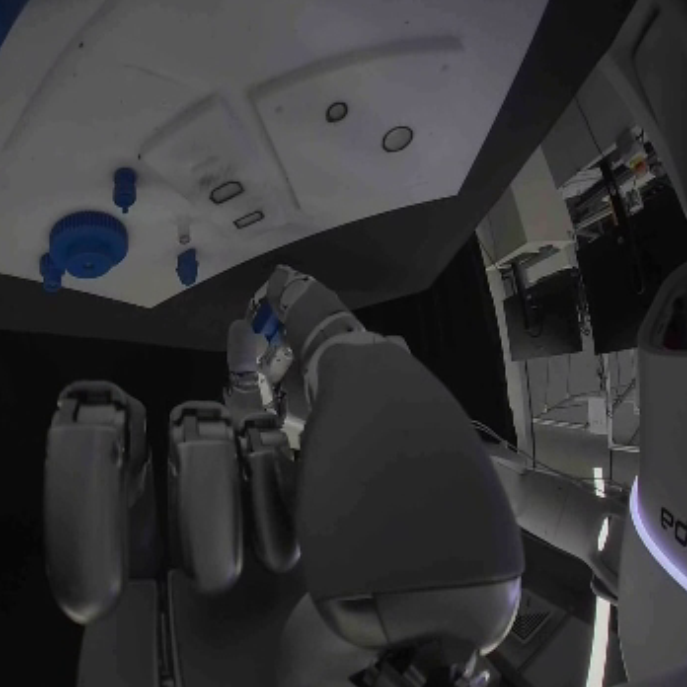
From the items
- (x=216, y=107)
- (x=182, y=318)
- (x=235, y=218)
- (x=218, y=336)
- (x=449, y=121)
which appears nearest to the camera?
(x=216, y=107)

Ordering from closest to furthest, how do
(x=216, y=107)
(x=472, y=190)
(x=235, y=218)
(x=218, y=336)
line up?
1. (x=216, y=107)
2. (x=235, y=218)
3. (x=472, y=190)
4. (x=218, y=336)

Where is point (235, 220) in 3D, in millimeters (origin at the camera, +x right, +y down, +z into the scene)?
(-88, -86, 205)

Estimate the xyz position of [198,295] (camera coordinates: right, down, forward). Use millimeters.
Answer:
(-197, -58, 329)

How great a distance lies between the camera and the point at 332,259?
35.7 centimetres

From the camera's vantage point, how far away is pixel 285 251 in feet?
0.97

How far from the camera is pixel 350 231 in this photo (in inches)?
11.66

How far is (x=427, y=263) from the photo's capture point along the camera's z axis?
1.569 ft

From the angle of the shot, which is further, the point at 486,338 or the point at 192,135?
the point at 486,338

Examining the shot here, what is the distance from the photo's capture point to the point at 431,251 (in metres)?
0.42

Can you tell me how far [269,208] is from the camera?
0.21m

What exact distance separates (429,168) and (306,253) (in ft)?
0.54

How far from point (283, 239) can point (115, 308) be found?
0.790 feet

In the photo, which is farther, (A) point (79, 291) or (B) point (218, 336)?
(B) point (218, 336)

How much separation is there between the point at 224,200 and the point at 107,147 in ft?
0.29

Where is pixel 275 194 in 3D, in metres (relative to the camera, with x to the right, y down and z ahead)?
(-0.050, -0.094, 0.192)

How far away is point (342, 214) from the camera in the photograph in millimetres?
252

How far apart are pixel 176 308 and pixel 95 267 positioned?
21.0 centimetres

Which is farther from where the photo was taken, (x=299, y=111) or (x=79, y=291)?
(x=79, y=291)

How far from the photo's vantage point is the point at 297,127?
140mm

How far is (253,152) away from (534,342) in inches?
63.60

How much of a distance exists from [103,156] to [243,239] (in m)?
0.15

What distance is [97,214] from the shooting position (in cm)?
12.6
